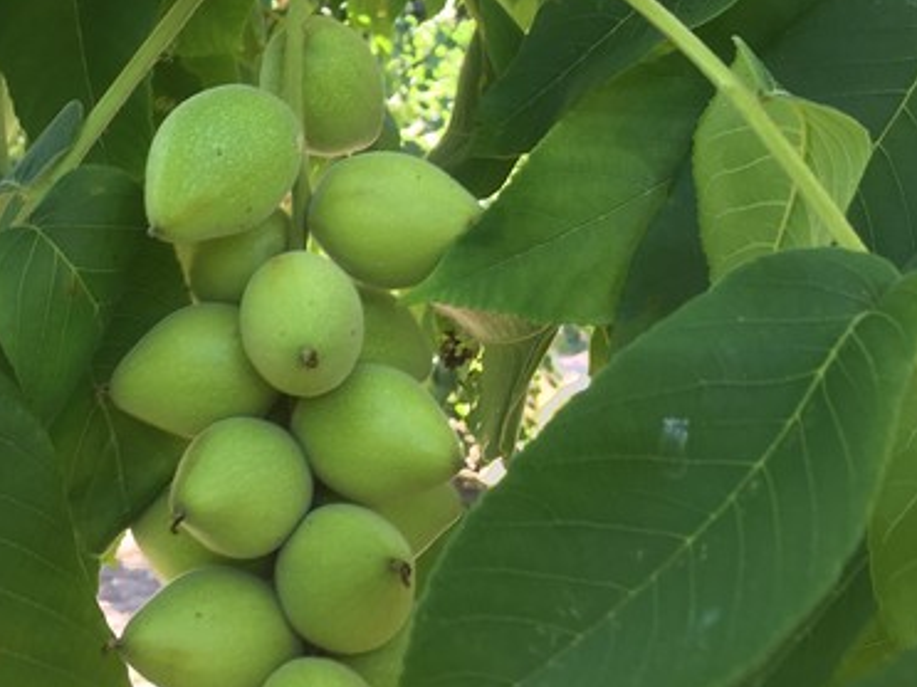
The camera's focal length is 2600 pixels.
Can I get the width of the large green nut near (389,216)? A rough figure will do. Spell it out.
Four centimetres.
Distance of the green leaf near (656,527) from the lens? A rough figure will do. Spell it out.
Fifty-three centimetres.
